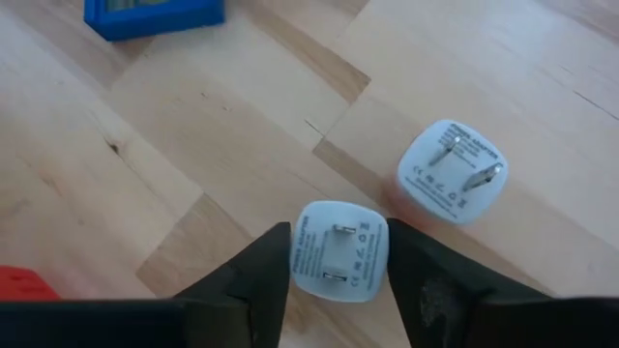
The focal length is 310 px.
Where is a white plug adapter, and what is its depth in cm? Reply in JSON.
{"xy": [340, 241], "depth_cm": 9.8}
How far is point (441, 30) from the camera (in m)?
0.145
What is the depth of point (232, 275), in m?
0.066
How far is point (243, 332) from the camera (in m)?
0.054
